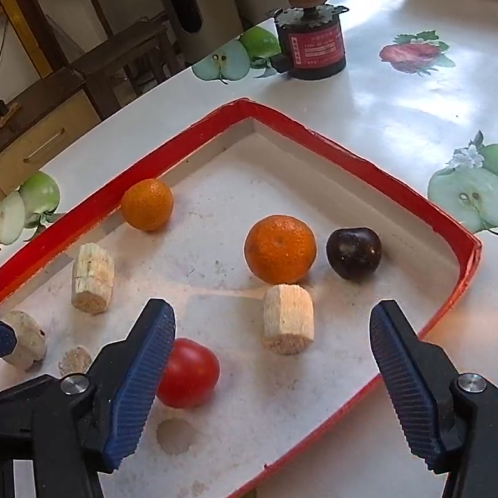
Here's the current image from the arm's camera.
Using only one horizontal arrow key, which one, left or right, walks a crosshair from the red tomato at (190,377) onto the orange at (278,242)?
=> right
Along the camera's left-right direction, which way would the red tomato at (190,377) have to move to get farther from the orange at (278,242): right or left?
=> left
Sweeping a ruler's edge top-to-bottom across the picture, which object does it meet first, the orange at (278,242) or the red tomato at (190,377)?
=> the orange
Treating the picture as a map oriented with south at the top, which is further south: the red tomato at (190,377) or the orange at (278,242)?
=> the orange
